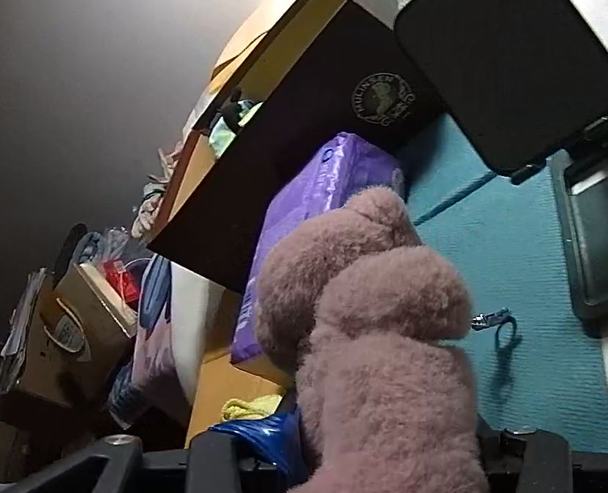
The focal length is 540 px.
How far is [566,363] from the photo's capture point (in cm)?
20.4

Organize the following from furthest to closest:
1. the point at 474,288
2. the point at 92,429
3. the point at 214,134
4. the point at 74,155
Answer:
the point at 92,429, the point at 74,155, the point at 214,134, the point at 474,288

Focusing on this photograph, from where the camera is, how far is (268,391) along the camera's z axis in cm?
42.0

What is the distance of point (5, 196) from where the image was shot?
1.38 m

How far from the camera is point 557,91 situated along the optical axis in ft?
0.60

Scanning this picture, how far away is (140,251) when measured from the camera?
1108 millimetres

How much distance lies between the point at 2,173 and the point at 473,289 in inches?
54.28

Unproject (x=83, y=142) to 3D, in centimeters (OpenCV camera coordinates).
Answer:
(-50.3, -23.5, 114.8)

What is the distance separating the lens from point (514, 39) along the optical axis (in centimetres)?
18.6

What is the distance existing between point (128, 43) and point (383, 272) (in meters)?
0.96

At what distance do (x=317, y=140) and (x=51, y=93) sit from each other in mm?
879

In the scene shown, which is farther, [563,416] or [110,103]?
[110,103]

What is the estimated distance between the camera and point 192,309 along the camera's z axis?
687 millimetres

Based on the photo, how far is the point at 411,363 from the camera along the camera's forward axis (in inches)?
3.83

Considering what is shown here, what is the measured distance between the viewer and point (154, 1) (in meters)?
0.84

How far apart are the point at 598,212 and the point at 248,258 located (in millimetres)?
357

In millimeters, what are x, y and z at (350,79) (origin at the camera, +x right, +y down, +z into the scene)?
(31, -119, 373)

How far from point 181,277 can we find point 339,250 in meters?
0.61

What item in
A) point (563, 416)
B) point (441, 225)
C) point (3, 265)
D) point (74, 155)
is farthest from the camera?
point (3, 265)

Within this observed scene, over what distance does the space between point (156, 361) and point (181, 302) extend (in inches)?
7.32

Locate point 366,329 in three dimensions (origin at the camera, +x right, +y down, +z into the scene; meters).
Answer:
(0.012, 0.016, 0.106)

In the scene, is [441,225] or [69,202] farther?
[69,202]

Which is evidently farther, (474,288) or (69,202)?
(69,202)
